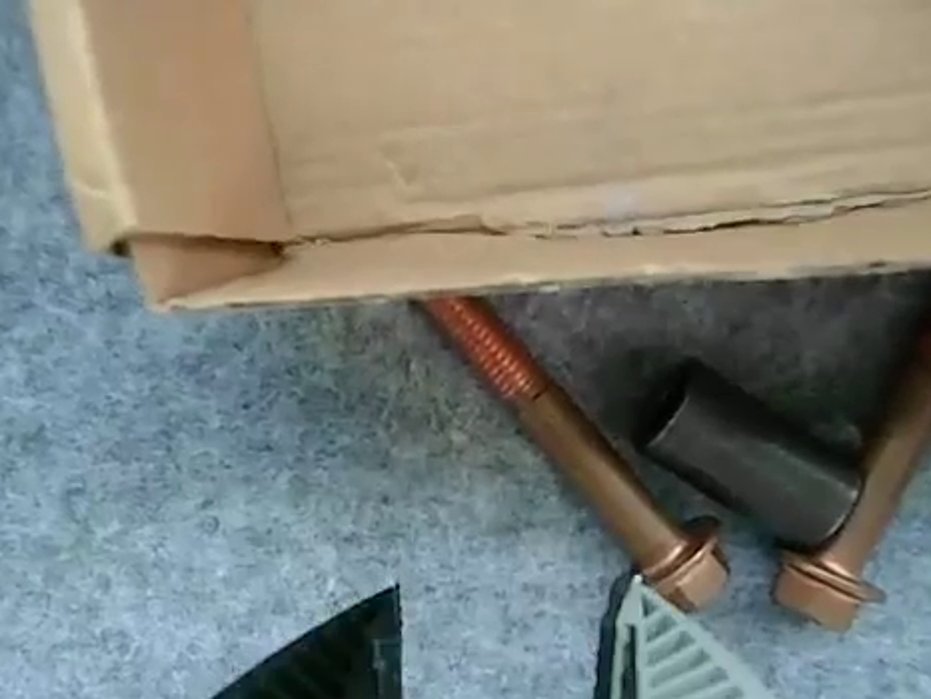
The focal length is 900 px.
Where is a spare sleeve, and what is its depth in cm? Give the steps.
Pixel: (752, 456)
Edge pixels: (648, 399), (846, 516)
Size in the image = √((846 - 648)² + (516 - 399)²) = 230 px
Real size ≈ 3.6 cm
Depth = focal length × real size / size in the image = 900 × 3.6 / 230 = 14.1 cm
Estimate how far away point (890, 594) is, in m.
0.161
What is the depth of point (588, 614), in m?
0.164
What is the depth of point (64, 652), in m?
0.167
